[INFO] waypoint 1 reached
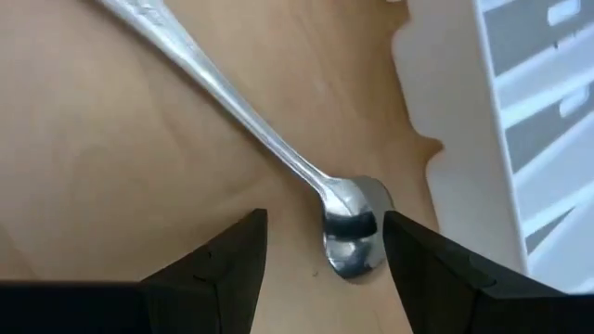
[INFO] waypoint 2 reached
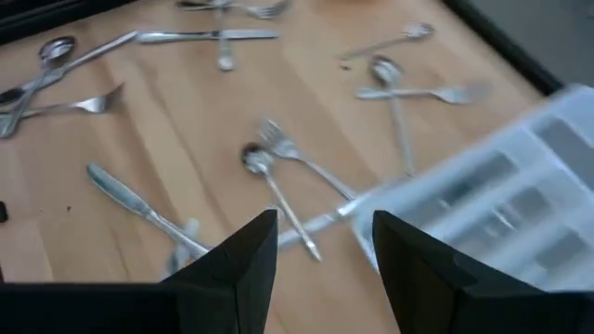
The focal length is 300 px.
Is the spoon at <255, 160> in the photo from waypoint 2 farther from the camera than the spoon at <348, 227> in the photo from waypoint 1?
Yes.
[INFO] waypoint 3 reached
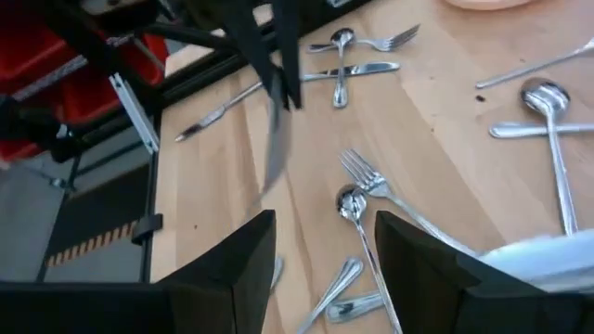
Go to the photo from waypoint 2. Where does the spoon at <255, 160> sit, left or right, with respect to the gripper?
left
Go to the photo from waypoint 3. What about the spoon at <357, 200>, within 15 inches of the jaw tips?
Yes.
